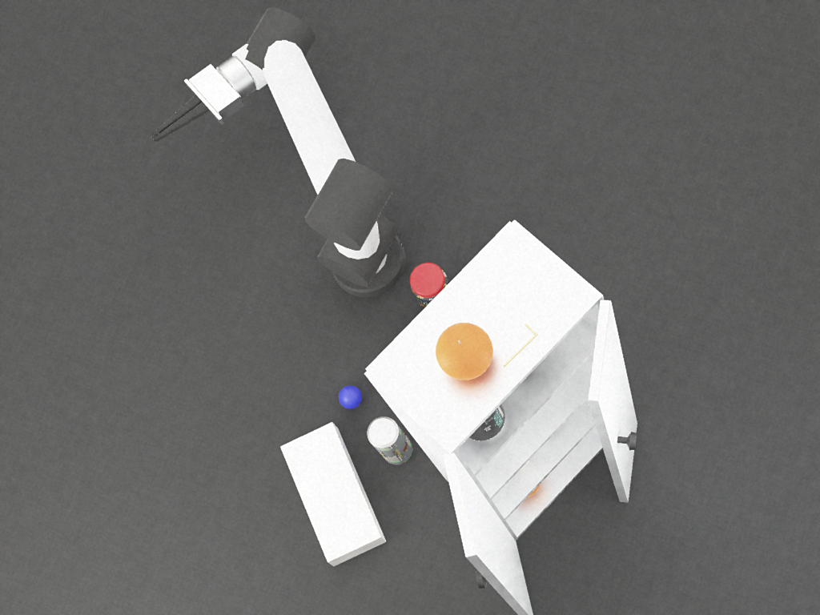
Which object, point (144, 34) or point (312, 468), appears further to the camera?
point (144, 34)

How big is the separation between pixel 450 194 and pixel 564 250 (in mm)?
236

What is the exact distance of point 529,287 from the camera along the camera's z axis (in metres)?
2.134

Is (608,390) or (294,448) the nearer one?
(608,390)

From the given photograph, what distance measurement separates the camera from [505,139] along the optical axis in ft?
9.612

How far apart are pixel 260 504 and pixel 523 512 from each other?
1.505 feet

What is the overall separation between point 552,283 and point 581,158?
0.804m

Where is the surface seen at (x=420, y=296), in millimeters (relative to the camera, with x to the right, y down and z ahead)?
(17, -18, 2735)

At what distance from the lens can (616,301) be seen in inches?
110.08

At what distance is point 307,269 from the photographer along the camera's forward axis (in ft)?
9.587

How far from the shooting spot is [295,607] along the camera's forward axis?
8.964 ft

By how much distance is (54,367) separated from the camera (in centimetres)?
295.4

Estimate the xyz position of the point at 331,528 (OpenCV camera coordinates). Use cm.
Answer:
(-13.2, 37.2, 271.7)

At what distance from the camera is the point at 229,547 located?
9.142 ft

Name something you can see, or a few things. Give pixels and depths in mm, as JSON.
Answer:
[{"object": "box", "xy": [332, 494], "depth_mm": 2735}]

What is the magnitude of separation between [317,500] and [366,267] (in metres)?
0.405

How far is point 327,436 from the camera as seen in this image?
9.083 ft

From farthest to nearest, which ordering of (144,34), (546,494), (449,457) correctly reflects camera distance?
(144,34), (546,494), (449,457)
